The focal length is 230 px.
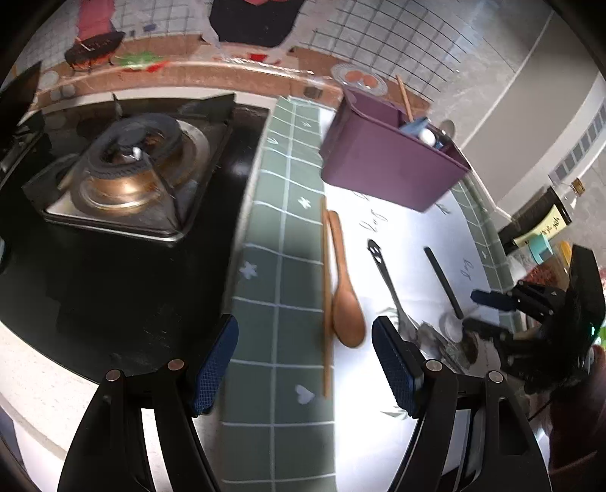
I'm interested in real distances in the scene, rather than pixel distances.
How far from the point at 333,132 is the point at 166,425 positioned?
29.4 cm

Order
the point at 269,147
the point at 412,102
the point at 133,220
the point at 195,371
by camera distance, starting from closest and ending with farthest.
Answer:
the point at 195,371 → the point at 133,220 → the point at 269,147 → the point at 412,102

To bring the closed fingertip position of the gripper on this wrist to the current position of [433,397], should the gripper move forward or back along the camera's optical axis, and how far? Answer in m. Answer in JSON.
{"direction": "back", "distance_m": 0.075}

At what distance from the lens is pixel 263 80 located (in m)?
0.34

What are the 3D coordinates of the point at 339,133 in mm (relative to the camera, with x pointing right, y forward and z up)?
(39, 227, 133)

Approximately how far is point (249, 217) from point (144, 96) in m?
0.37

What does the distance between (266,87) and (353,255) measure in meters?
0.37

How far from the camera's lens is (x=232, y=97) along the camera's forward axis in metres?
0.24

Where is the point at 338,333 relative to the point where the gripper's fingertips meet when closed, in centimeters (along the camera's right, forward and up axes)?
(2.7, 4.5, -2.7)

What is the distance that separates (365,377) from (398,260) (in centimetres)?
13.7

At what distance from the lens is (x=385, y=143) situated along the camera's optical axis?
0.22m

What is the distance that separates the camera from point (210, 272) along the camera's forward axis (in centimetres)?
17.5

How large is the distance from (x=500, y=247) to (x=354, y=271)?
347 millimetres

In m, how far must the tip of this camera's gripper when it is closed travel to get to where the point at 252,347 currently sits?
0.06

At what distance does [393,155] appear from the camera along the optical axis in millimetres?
231

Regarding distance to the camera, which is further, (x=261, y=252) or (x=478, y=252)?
(x=478, y=252)

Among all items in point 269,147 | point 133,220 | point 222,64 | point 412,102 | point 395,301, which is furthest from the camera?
point 412,102

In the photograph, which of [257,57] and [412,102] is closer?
[257,57]

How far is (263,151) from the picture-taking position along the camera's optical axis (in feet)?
0.87

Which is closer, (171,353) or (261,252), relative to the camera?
(171,353)

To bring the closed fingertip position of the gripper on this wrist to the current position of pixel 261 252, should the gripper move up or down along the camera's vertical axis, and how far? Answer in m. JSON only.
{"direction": "up", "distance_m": 0.038}

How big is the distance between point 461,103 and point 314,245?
0.49 meters

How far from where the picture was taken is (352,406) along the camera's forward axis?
0.514 ft

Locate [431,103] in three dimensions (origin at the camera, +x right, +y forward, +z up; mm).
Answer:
(275, 367, 329)

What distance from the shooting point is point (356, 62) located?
1.036 feet

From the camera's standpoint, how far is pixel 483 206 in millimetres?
372

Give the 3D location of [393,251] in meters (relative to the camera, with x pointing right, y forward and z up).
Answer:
(0.104, 0.257, 0.006)
